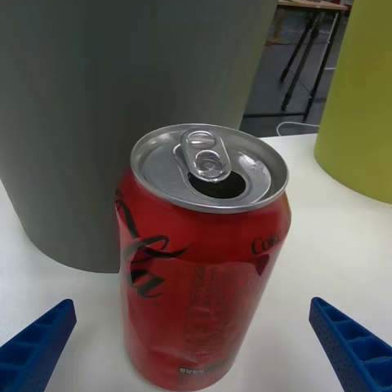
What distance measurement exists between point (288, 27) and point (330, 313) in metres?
4.287

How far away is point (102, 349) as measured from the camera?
0.176 metres

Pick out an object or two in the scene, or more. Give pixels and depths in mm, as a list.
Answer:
- can (204,264): 99 mm
- gray bin (122,76): 135 mm

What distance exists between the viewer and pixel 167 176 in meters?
0.108

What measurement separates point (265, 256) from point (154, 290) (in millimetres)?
41

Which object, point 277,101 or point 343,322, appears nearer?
point 343,322

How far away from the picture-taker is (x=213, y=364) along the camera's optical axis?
14.6cm

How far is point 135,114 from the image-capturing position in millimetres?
147

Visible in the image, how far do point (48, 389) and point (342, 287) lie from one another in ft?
0.659

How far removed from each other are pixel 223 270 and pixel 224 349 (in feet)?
0.197

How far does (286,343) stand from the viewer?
0.191 m

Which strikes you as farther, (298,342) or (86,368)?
(298,342)

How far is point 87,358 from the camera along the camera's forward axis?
170 millimetres

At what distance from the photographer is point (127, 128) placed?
151 millimetres

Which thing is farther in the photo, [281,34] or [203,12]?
[281,34]

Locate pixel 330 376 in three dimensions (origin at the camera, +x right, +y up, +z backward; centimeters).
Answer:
(7.8, -10.4, -17.6)

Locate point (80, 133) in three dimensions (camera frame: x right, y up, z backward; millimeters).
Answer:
(-54, 29, -150)

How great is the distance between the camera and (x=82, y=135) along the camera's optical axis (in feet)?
0.494
